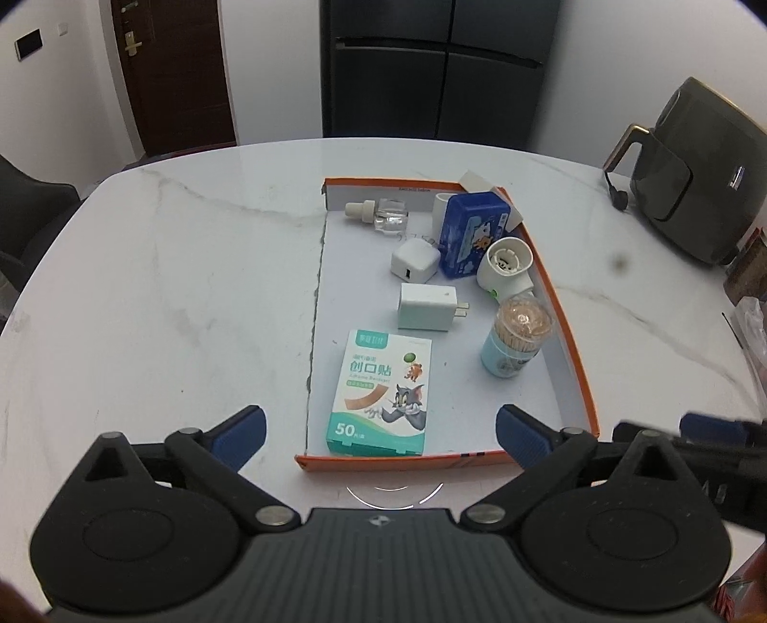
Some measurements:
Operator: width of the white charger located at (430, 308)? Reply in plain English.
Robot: It measures about 4.2 centimeters.
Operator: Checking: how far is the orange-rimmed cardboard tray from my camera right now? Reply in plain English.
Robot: Maybe 36.1 centimeters.
